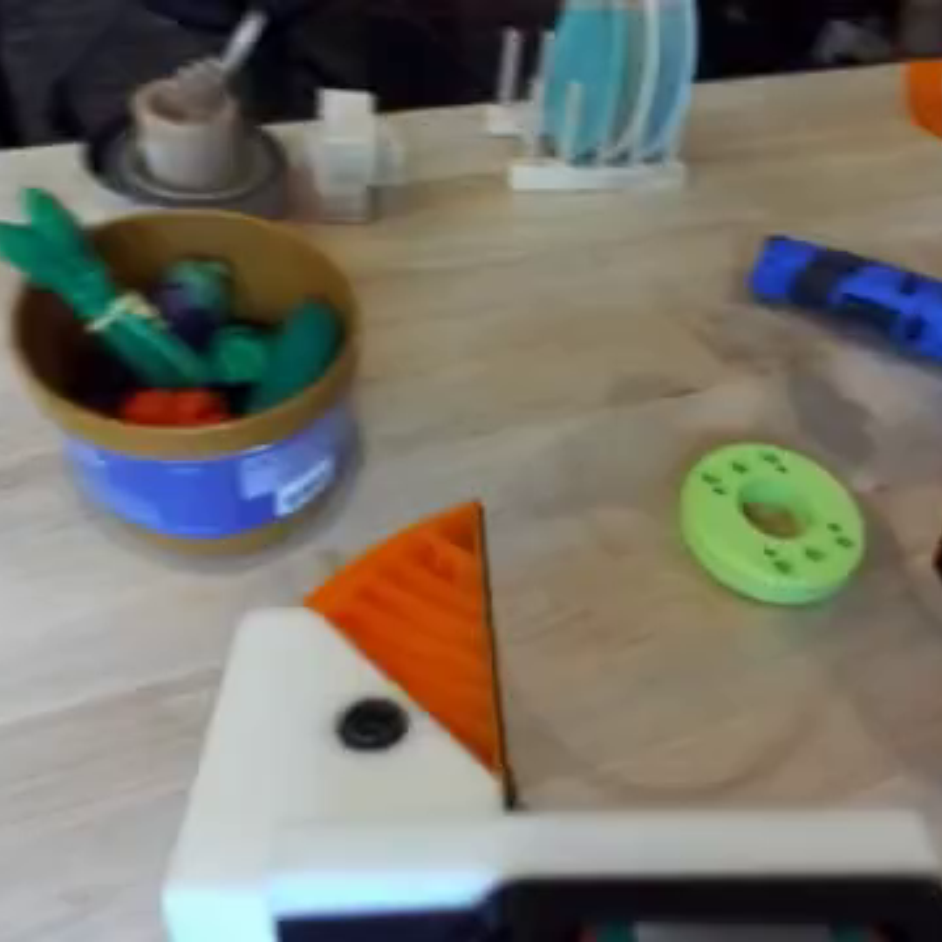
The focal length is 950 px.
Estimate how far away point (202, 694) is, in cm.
38.9
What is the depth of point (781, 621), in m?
0.445
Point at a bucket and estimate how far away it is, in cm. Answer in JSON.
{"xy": [213, 488], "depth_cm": 37.6}
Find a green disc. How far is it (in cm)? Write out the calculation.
Location: (783, 558)
Edge pixels: (687, 482), (858, 567)
Size in pixels = sqrt((858 - 687)^2 + (567 - 482)^2) = 191 px
Physical size ≈ 8.9 cm
Depth = focal length * physical size / size in pixels = 950 * 8.9 / 191 = 44.3 cm
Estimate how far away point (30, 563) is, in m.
0.419
